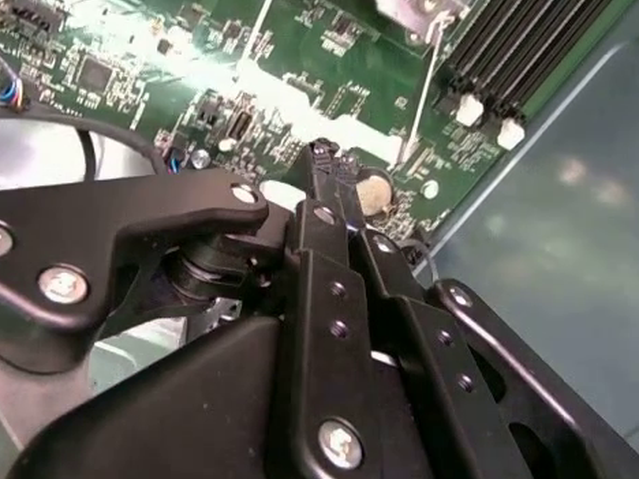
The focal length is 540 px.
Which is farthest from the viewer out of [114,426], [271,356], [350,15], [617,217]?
[350,15]

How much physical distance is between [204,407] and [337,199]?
85mm

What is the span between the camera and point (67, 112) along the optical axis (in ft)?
0.682

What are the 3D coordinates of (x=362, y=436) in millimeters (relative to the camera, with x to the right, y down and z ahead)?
(5, 24, 69)

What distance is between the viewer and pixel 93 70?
0.653ft

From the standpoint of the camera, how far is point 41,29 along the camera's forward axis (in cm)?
18.4

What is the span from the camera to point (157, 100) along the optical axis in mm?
209

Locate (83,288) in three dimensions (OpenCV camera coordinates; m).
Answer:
(-0.032, 0.007, 0.071)

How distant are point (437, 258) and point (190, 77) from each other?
0.134 metres

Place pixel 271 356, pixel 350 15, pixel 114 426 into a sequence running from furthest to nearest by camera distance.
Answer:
pixel 350 15 → pixel 271 356 → pixel 114 426

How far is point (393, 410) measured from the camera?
88 mm

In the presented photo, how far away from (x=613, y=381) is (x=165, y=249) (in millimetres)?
129

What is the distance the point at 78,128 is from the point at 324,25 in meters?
0.105

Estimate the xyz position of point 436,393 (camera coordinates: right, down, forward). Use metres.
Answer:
(0.018, 0.024, 0.086)

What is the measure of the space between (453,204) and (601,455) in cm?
16.0

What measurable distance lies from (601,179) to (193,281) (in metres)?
0.145

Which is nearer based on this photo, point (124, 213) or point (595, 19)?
point (124, 213)

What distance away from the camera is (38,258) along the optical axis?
2.78 inches

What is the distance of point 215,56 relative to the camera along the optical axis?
0.200 m

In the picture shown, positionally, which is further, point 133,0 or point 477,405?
point 133,0

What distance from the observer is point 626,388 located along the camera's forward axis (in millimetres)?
154

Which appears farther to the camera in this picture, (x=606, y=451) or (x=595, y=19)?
(x=595, y=19)

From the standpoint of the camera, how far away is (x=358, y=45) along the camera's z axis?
0.663 ft
